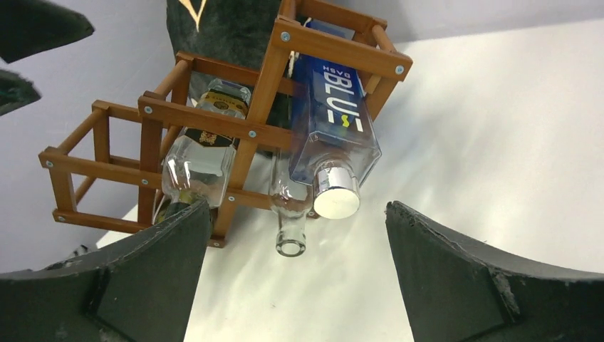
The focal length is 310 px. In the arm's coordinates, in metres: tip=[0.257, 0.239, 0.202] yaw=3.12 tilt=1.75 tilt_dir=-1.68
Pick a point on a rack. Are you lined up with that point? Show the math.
Rack: at (382, 65)
Going straight down, the gripper lands: below the image
Offset right in the image: about 0.069 m
Offset up in the image: about 0.169 m
Image right, in the arm's axes = (cos(yaw), sin(yaw)) = (cos(3.12), sin(3.12)) = (-1.000, 0.022)
Image up, in the arm's axes = (-sin(yaw), cos(yaw)) = (-0.022, -1.000)
Move = offset right * image right + offset up * image up = 0.069 * (-1.000, 0.022) + 0.169 * (-0.022, -1.000) = (-0.073, -0.167) m
New position = tip + move = (0.257, 0.239) + (-0.073, -0.167) = (0.184, 0.072) m
Length of the move = sqrt((-0.073)^2 + (-0.167)^2) = 0.182 m
Lined up (within 0.02 m)? 0.182 >= 0.02, so no
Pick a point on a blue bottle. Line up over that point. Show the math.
Blue bottle: at (336, 152)
Going straight down, the gripper lands: below the image
Offset right in the image: about 0.012 m
Offset up in the image: about 0.083 m
Image right, in the arm's axes = (cos(yaw), sin(yaw)) = (cos(3.12), sin(3.12)) = (-1.000, 0.022)
Image up, in the arm's axes = (-sin(yaw), cos(yaw)) = (-0.022, -1.000)
Move = offset right * image right + offset up * image up = 0.012 * (-1.000, 0.022) + 0.083 * (-0.022, -1.000) = (-0.014, -0.083) m
New position = tip + move = (0.257, 0.239) + (-0.014, -0.083) = (0.243, 0.156) m
Length of the move = sqrt((-0.014)^2 + (-0.083)^2) = 0.084 m
Lined up before the move (within 0.02 m)? 0.084 >= 0.02, so no
